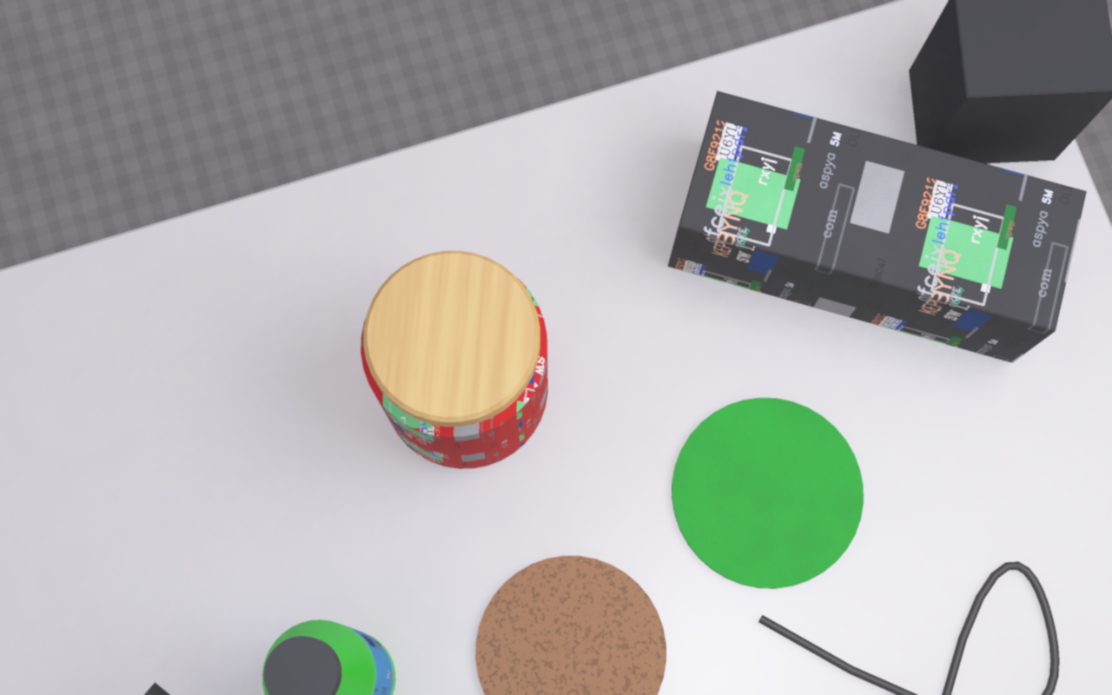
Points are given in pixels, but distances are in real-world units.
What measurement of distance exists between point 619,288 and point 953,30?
8.33 inches

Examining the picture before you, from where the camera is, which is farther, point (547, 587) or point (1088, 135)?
point (1088, 135)

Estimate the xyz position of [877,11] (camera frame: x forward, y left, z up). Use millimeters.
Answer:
(848, -177, 185)

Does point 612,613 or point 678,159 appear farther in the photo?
point 678,159

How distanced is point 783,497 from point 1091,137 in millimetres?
1105

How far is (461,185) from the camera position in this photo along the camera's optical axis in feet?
2.706

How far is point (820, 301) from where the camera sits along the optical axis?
0.796 m

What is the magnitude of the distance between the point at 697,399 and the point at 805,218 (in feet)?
0.376

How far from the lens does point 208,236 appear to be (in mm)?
818

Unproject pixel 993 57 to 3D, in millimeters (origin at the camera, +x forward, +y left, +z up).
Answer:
(737, -210, 139)

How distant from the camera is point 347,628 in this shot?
0.669 meters

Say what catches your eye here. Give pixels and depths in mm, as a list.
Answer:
- coaster (767,493): 784 mm

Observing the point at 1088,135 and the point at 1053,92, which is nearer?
the point at 1053,92

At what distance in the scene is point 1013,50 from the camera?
737 millimetres

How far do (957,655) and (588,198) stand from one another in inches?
11.88

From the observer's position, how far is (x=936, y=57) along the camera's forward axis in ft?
2.569

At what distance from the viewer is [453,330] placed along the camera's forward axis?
2.231 feet

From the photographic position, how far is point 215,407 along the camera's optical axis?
0.797 meters
